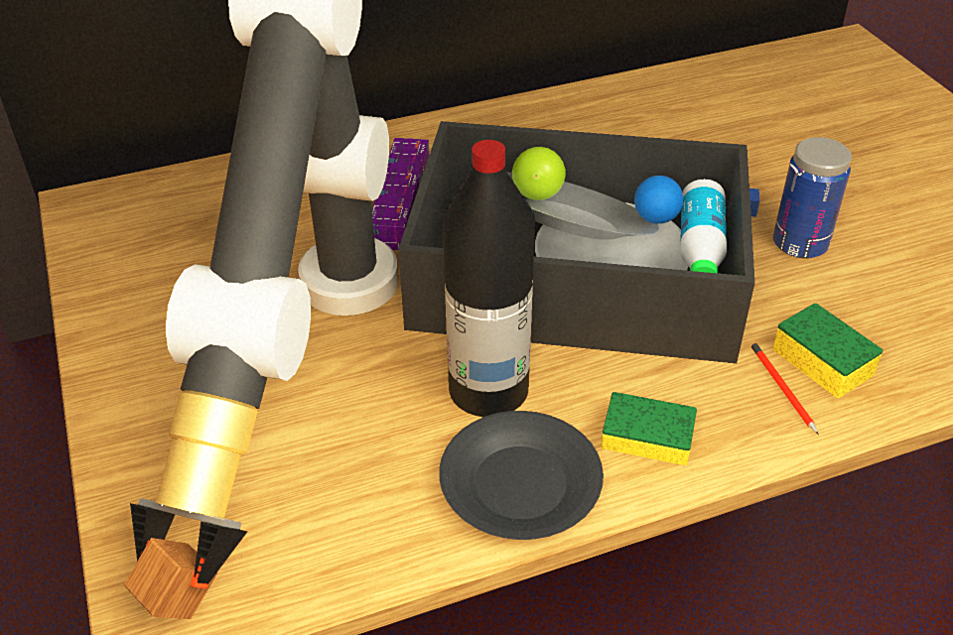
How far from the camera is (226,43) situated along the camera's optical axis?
57.18 inches

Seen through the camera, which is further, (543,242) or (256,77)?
(543,242)

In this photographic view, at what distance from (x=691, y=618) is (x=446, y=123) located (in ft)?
3.781

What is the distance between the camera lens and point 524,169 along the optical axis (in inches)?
49.09

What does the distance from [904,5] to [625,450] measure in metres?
3.337

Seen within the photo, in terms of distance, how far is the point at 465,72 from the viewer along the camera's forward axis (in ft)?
5.313

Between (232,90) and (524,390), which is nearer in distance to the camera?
(524,390)

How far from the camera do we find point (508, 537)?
996mm

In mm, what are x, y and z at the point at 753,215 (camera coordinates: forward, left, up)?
(1386, -362, 133)

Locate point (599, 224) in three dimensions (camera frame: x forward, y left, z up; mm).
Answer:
(1256, -145, 110)

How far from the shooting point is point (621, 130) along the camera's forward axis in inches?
60.63

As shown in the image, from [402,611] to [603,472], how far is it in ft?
0.780

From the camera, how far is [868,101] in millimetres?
1592

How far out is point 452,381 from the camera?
1131mm

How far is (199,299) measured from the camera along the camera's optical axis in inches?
35.57

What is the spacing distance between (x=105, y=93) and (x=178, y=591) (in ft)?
2.671

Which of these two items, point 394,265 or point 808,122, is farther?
point 808,122

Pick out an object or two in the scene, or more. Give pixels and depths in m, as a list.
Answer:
- jar (812, 196): 1.255 m
